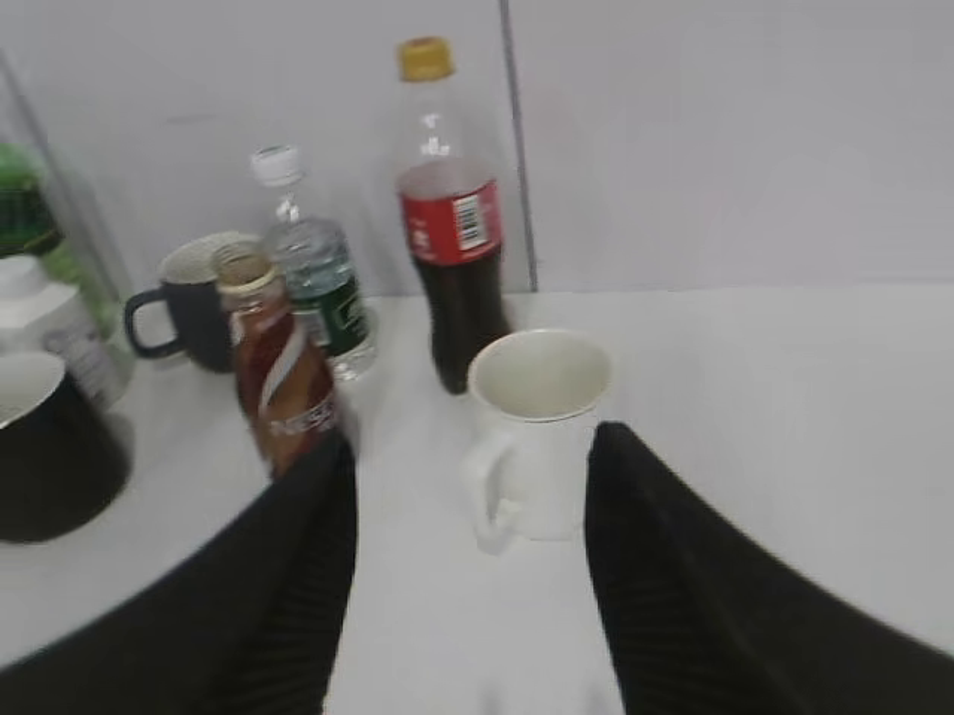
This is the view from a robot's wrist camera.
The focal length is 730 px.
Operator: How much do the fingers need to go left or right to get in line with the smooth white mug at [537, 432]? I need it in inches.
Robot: 1.4 inches right.
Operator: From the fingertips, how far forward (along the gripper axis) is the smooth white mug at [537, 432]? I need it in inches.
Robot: Approximately 8.3 inches.
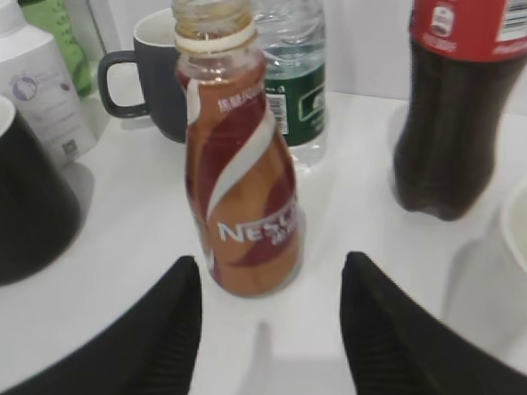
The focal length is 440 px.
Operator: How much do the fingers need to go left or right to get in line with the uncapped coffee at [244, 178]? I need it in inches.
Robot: 0.4 inches left.
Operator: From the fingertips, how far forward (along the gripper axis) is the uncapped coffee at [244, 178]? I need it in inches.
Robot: Approximately 3.1 inches.
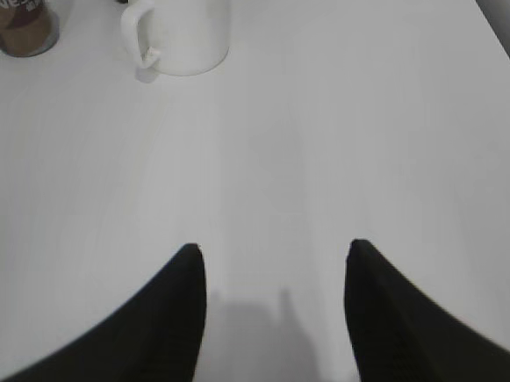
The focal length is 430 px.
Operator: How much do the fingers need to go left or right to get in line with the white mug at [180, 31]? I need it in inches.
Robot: 3.1 inches left.
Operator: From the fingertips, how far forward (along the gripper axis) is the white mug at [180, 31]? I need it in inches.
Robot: Approximately 11.9 inches.
